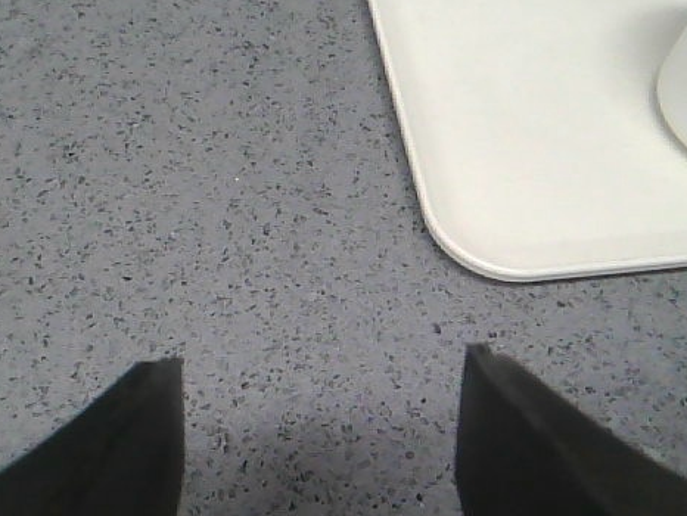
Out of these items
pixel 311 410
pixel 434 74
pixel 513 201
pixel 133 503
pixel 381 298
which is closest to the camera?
pixel 133 503

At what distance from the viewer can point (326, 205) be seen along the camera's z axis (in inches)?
11.43

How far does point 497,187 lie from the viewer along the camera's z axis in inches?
11.92

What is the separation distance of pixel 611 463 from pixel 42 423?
0.20 meters

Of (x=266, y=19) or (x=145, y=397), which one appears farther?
(x=266, y=19)

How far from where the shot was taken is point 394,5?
35.2 cm

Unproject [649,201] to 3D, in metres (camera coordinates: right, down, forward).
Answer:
(0.128, -0.024, 0.307)

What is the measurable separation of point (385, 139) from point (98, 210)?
123 mm

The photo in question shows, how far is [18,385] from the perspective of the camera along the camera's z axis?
0.24 metres

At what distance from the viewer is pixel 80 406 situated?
9.47 inches

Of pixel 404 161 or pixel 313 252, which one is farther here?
pixel 404 161

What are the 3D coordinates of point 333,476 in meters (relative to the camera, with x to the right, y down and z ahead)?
(-0.003, 0.071, 0.238)

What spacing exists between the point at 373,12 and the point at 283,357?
0.17m

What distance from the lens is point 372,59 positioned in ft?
1.10

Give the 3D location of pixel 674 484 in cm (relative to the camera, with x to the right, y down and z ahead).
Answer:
(3.5, 2.4, 7.9)

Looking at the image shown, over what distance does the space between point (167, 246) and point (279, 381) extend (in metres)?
0.07

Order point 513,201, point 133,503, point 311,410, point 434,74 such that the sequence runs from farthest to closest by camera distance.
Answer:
point 434,74 → point 513,201 → point 311,410 → point 133,503

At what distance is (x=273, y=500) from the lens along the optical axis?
0.23 meters

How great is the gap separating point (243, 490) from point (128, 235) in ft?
0.34

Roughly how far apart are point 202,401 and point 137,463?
15.1 centimetres

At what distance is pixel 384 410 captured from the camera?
251mm

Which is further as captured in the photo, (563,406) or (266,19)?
(266,19)

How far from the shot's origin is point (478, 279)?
0.921 ft
